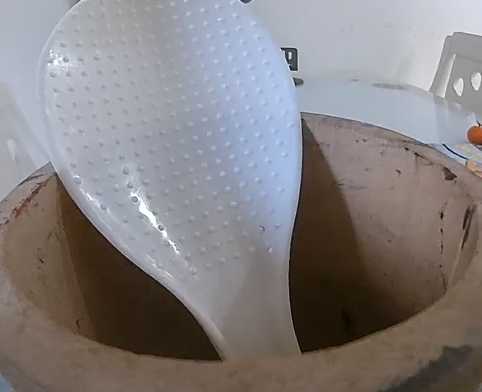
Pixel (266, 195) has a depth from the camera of 3.7 inches.
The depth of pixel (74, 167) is 3.2 inches.
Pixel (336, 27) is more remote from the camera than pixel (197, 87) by 32.4 inches.
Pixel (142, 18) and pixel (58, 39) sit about 0.9 inches from each other.
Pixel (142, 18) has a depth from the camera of 3.5 inches.
